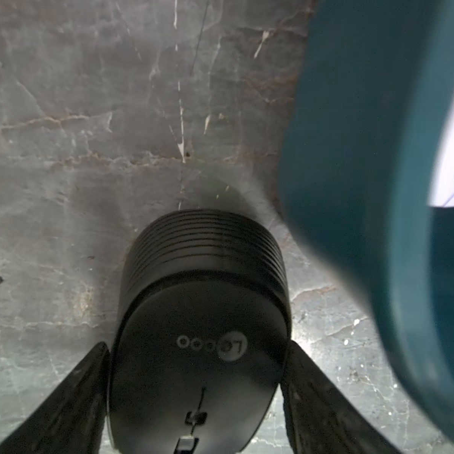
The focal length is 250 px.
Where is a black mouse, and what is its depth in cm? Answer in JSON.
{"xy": [176, 415], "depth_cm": 7.9}
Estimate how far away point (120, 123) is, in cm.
8.9
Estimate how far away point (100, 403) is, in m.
0.086
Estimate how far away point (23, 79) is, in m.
0.083
